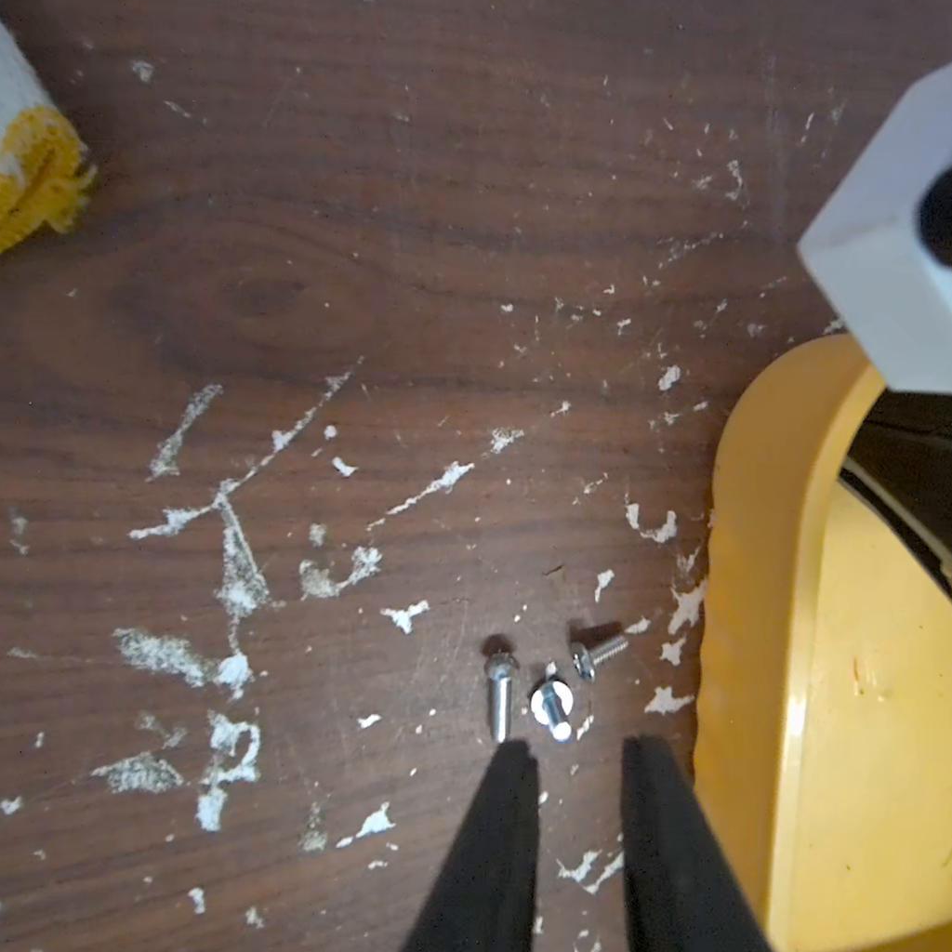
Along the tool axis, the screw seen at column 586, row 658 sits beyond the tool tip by 70 mm.
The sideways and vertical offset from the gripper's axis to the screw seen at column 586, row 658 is 5 mm right and 52 mm down.
